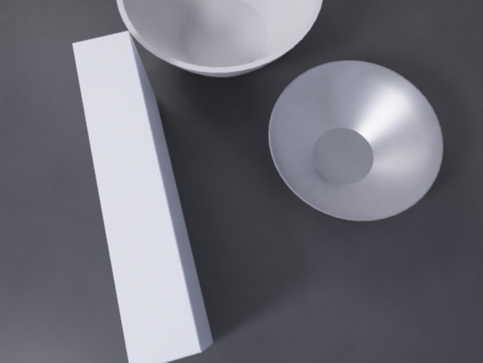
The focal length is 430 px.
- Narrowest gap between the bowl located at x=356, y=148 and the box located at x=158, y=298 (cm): 8.5
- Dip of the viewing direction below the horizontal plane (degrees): 72
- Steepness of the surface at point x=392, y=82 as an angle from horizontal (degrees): 55
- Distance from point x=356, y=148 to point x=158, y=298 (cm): 23.6
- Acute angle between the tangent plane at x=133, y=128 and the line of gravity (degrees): 90
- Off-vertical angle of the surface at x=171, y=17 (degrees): 31
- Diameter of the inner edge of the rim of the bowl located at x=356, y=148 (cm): 14.3
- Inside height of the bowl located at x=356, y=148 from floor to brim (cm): 4.6
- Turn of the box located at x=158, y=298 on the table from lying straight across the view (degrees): 75
